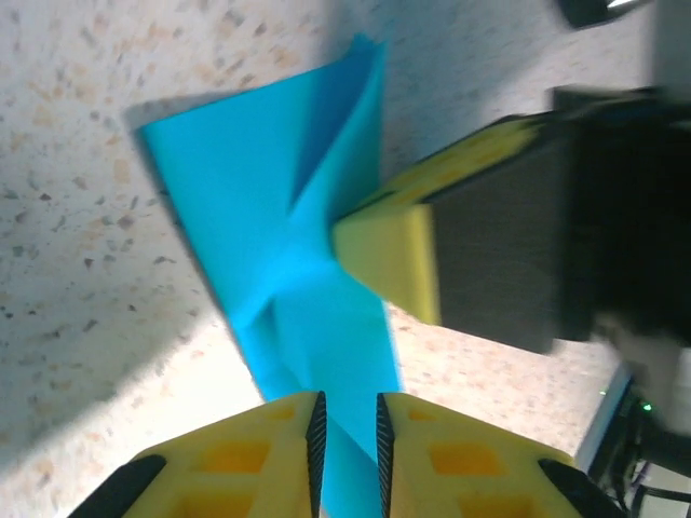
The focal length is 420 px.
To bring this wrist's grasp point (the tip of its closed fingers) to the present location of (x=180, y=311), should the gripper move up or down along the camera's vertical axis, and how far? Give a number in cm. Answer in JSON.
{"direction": "up", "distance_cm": 2.1}

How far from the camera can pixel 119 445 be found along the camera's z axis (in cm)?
10.0

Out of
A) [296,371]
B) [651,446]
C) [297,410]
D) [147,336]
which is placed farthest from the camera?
[651,446]

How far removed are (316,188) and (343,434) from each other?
0.080 m

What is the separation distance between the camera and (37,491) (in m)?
0.090

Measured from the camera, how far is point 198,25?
0.333 ft

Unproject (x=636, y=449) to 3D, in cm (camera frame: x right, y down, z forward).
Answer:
(26.6, 17.4, 37.9)

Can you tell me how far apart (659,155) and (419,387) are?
0.121m

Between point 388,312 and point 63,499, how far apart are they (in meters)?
0.108

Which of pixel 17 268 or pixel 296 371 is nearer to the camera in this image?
pixel 17 268

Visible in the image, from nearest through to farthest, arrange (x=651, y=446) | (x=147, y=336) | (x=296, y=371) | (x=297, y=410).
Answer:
(x=297, y=410), (x=147, y=336), (x=296, y=371), (x=651, y=446)

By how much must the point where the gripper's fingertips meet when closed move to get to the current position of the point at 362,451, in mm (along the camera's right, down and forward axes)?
(4, 31, 48)

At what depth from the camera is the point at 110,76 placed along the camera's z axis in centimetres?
9.0

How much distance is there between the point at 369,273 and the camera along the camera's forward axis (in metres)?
0.126

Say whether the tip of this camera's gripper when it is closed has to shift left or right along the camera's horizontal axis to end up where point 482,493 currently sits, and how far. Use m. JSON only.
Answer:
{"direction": "right", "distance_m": 0.017}

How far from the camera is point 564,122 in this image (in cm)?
9.8

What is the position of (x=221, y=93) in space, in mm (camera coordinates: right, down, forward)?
(-32, -42, 107)

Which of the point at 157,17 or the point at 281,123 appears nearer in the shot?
the point at 157,17

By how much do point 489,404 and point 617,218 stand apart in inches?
5.82

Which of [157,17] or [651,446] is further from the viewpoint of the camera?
[651,446]

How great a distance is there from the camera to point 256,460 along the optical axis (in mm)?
68

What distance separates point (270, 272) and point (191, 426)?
4.6cm

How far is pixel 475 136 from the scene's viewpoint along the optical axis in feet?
0.446

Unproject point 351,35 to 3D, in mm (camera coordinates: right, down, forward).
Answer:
(2, -71, 133)

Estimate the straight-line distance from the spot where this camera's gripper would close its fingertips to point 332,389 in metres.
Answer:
0.039

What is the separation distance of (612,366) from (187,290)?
38.4 cm

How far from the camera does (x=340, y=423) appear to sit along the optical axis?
0.440 ft
